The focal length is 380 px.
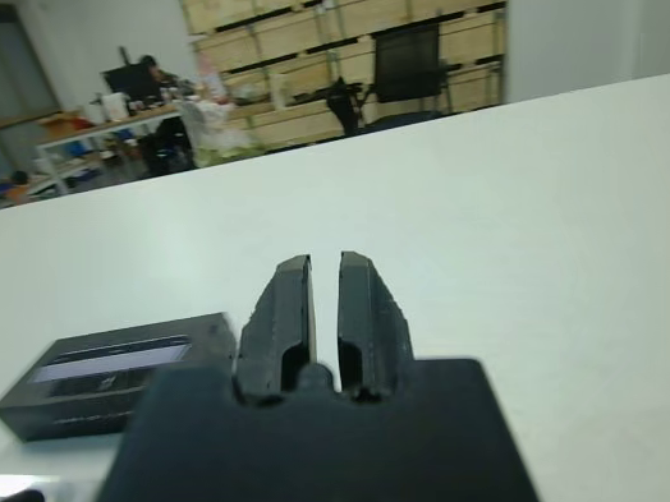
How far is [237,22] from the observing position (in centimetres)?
274.8

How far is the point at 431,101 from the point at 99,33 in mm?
3312

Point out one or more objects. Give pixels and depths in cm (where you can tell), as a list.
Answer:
- closed box (115, 367): 19.5 cm
- desk (163, 113)

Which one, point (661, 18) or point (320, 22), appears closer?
point (661, 18)

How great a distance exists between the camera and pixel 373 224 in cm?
34.1

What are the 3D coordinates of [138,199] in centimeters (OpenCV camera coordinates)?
(-30.9, -8.0, 59.8)

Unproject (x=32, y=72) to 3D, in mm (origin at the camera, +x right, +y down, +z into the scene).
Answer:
(-3094, -1832, 3899)

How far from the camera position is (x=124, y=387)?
177 millimetres

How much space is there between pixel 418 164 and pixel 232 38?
284.6 cm

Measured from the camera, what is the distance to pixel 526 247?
259 mm

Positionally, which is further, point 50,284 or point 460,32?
point 460,32

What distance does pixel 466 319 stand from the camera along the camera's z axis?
0.207 meters

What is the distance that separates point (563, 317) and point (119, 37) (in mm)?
4512

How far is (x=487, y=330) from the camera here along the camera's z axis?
0.646 ft

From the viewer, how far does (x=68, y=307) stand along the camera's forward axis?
322 mm

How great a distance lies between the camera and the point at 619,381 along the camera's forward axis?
0.155 metres

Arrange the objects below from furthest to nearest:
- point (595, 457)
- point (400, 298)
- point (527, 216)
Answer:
point (527, 216)
point (400, 298)
point (595, 457)
